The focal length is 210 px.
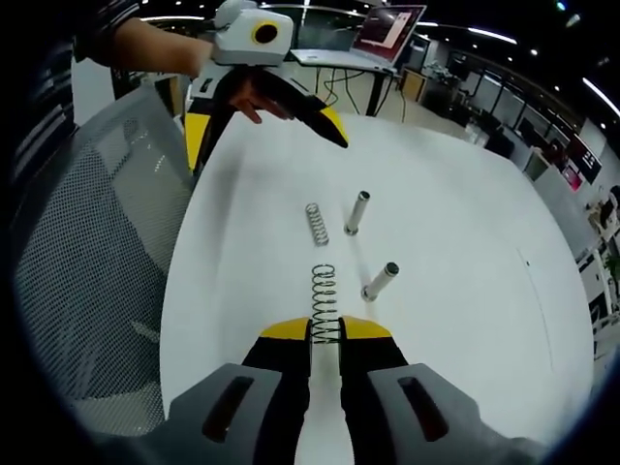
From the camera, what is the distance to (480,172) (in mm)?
431

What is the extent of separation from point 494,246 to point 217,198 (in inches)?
17.62

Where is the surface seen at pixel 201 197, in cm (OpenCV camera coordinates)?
(-15.7, -4.5, 24.6)

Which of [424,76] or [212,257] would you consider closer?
[212,257]

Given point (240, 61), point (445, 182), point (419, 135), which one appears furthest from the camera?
point (419, 135)

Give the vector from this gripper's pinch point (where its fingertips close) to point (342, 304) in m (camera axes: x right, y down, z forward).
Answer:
(0.019, 0.009, 0.059)

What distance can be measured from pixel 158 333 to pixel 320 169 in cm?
31.6

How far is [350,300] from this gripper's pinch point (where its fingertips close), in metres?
0.068

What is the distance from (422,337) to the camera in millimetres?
167

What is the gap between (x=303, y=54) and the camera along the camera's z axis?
43.7 cm

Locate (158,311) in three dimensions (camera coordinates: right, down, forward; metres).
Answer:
(-0.178, 0.091, 0.165)

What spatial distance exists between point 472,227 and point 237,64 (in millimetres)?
402

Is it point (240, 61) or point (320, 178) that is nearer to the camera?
point (240, 61)

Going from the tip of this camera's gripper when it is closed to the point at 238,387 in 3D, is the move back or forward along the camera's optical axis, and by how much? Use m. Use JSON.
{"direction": "back", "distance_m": 0.079}

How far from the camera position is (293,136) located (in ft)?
1.214

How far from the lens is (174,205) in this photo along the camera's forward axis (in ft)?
0.750

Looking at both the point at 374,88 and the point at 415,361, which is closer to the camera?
the point at 415,361

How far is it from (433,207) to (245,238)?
27.8cm

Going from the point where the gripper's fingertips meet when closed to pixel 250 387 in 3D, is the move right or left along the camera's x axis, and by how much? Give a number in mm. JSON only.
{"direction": "left", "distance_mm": 24}

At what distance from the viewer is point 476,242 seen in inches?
10.16

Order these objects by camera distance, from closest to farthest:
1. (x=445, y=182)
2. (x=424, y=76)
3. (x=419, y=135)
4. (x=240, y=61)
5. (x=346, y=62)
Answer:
1. (x=240, y=61)
2. (x=445, y=182)
3. (x=346, y=62)
4. (x=419, y=135)
5. (x=424, y=76)

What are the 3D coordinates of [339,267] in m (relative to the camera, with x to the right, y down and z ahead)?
(0.023, 0.039, 0.209)

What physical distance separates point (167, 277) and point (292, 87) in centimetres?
25.8

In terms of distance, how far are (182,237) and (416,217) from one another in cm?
30.8

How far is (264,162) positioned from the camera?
30.6 cm

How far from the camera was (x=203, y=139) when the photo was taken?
12.4cm

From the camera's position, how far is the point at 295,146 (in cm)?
34.5
